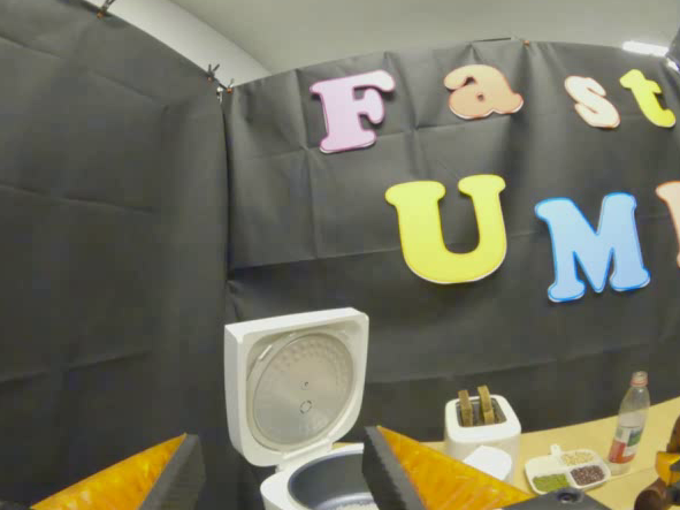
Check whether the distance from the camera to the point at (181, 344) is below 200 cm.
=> Yes.
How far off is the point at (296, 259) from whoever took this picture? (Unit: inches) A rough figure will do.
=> 43 in.
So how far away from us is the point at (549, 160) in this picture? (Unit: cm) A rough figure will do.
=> 95 cm.
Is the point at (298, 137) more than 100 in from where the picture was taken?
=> No.
